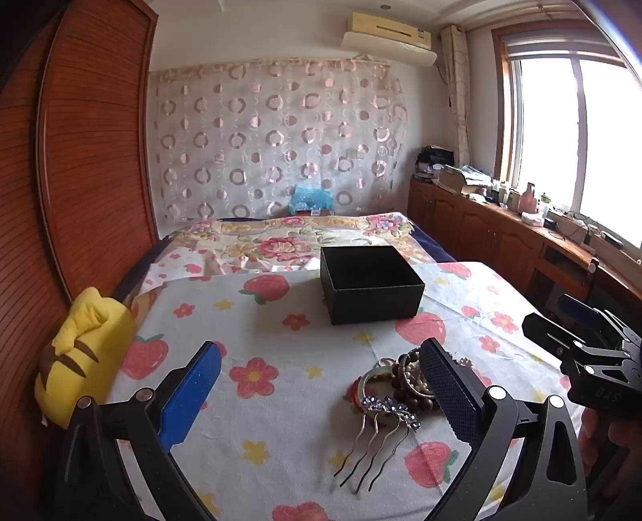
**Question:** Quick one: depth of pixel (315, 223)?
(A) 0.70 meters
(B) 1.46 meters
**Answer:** (B)

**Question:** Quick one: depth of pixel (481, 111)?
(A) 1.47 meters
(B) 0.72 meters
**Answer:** (A)

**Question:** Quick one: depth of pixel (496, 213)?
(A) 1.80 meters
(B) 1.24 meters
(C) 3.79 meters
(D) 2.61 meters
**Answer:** (B)

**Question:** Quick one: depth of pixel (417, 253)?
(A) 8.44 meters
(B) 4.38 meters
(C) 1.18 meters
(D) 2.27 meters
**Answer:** (C)

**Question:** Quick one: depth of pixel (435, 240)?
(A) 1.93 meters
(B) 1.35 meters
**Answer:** (A)

